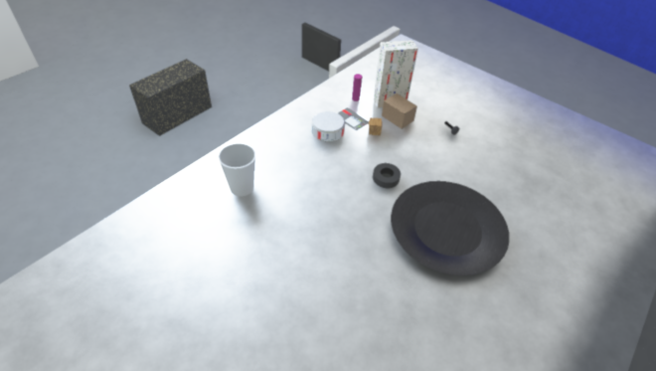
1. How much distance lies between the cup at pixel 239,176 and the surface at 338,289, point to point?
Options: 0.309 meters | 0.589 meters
0.309 meters
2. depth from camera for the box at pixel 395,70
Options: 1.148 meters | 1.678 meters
1.148 meters
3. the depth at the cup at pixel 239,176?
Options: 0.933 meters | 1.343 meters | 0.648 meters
0.933 meters
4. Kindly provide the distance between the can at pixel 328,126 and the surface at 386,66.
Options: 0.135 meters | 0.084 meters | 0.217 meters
0.217 meters
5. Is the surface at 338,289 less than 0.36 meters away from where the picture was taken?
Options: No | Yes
No
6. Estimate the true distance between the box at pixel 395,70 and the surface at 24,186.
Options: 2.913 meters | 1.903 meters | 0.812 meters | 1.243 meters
1.903 meters
